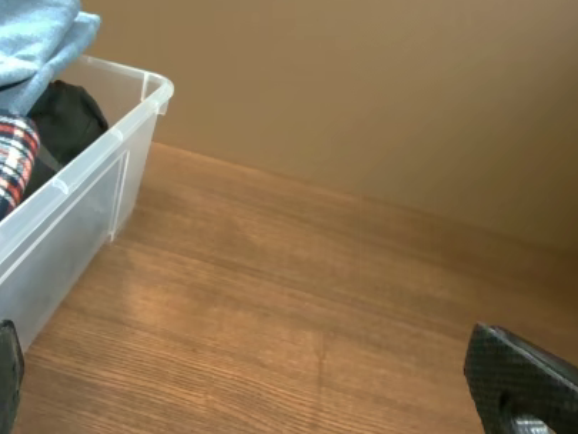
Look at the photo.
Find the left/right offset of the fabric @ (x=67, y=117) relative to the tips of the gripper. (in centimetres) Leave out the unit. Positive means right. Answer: -16.2
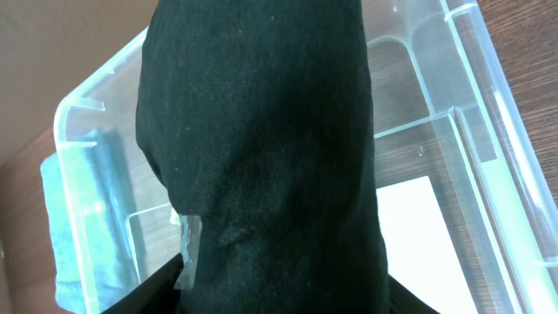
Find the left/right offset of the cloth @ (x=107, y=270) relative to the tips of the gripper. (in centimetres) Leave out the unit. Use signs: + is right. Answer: -21.9
